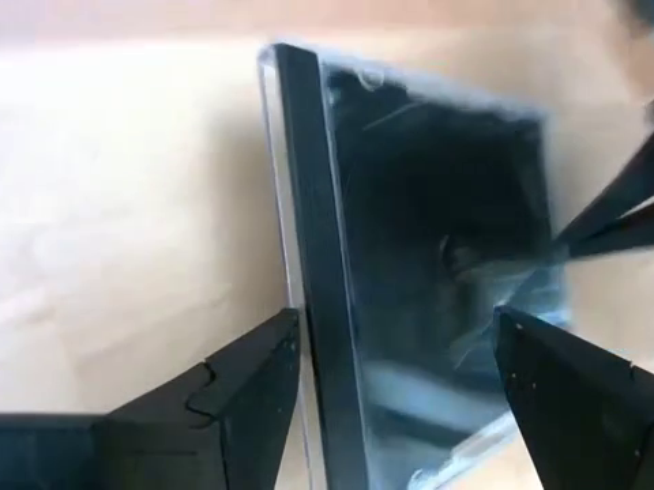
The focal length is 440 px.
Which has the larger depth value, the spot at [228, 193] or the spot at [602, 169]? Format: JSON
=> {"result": "spot at [602, 169]"}
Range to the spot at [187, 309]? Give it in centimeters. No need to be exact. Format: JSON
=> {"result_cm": 14}
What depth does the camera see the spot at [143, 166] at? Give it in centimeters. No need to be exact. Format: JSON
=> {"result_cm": 14}
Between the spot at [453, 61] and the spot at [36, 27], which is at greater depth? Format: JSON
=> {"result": "spot at [453, 61]"}
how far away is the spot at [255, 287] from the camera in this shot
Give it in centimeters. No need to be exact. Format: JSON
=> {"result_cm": 15}
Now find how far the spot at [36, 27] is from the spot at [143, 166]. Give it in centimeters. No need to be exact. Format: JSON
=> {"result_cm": 5}
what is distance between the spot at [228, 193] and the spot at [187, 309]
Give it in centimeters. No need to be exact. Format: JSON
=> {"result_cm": 4}
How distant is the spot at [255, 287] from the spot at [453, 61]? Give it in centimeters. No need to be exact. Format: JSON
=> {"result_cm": 14}
